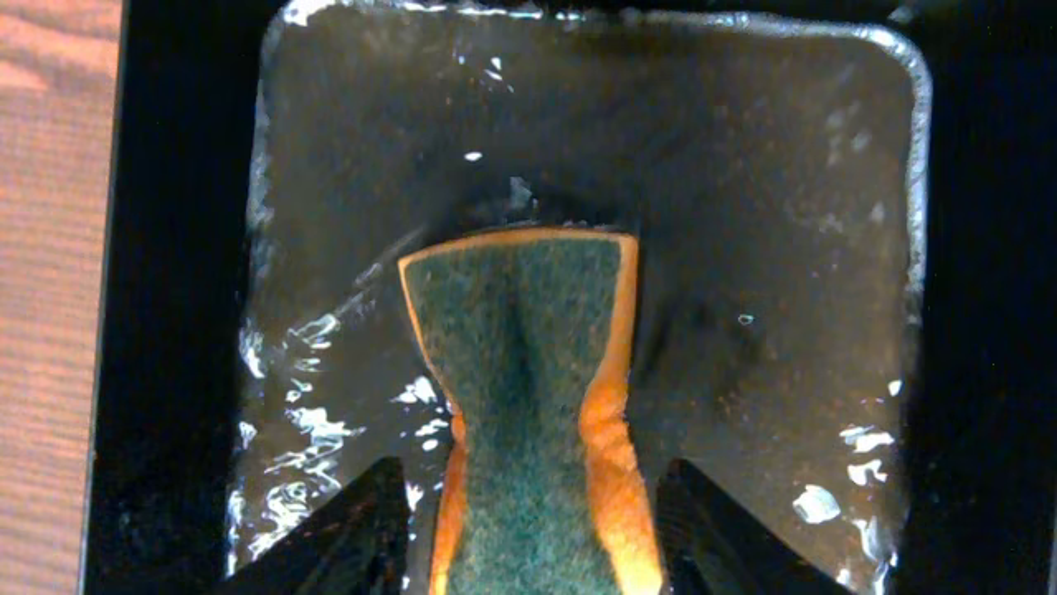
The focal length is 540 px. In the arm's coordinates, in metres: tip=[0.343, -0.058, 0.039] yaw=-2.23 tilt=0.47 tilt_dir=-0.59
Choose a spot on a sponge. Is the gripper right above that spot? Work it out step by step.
Sponge: pixel (519, 295)
Spot straight below the gripper: (529, 471)
Gap right in the image ≈ -0.003 m
Gap up in the image ≈ 0.035 m
Image right, in the arm's axes = (cos(yaw), sin(yaw)) = (cos(-2.23), sin(-2.23)) = (-0.612, -0.790)
Image up, in the arm's axes = (-sin(yaw), cos(yaw)) = (0.790, -0.612)
Move = gap right × image right + gap up × image up = -0.003 × (-0.612, -0.790) + 0.035 × (0.790, -0.612) = (0.029, -0.019) m
Goal = tip + move = (0.343, -0.058) + (0.029, -0.019) = (0.372, -0.077) m
Length of the move = √(0.029² + (-0.019)²) = 0.035 m
Lined up (within 0.02 m)? 0.035 ≥ 0.02, so no
